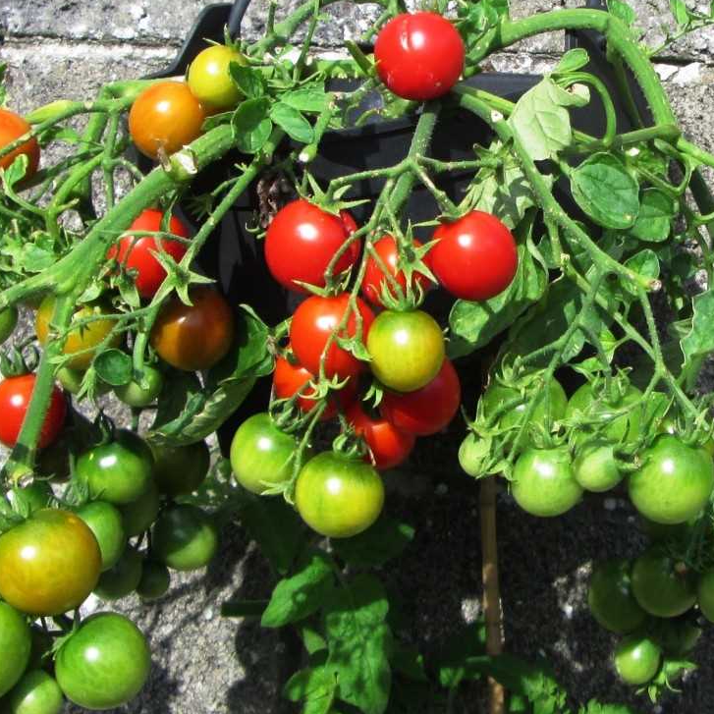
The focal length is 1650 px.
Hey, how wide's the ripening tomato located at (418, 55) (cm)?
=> roughly 2.7 cm
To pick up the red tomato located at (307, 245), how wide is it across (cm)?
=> roughly 2.9 cm
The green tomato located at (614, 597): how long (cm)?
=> roughly 2.6 cm
